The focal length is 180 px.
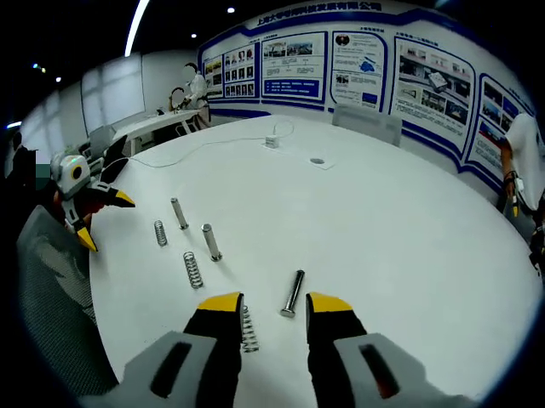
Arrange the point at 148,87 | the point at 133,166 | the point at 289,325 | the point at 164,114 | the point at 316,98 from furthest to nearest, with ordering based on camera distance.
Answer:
the point at 148,87, the point at 164,114, the point at 316,98, the point at 133,166, the point at 289,325

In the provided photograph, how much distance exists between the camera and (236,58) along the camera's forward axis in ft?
7.669

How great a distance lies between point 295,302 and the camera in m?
0.179

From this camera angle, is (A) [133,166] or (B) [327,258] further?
(A) [133,166]

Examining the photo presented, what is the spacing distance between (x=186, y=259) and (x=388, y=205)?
0.394 metres

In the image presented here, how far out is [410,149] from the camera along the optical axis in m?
1.476

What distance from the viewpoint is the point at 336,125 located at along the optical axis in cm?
94.0

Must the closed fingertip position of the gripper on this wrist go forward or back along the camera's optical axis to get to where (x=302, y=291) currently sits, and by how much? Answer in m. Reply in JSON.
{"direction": "forward", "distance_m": 0.071}

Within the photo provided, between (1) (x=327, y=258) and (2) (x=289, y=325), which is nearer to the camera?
(2) (x=289, y=325)

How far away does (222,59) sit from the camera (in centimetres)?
256.0

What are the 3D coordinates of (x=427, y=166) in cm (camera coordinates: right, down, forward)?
(69.4, -20.1, 58.6)

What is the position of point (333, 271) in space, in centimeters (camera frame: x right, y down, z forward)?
(7.5, 8.1, 21.8)

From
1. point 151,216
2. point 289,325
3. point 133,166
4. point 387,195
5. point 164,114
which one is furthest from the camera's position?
point 164,114

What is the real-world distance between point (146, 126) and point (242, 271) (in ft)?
6.955

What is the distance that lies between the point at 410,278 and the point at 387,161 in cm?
49.7

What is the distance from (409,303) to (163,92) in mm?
4678

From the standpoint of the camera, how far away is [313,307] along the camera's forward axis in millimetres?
87

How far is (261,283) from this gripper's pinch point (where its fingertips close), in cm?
8.7

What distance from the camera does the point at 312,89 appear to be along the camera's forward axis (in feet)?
6.252

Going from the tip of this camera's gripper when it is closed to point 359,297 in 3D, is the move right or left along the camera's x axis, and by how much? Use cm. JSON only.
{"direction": "right", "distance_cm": 9.9}

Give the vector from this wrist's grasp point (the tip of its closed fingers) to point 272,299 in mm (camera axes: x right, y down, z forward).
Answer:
(-8, 41, 63)

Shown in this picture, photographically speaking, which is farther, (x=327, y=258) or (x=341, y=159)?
(x=341, y=159)

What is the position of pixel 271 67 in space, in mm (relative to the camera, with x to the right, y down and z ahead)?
(-69, -2130, 2066)

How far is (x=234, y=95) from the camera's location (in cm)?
290.0

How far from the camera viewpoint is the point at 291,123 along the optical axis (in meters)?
0.905

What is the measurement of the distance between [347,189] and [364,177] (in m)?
0.105

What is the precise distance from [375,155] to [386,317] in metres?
0.595
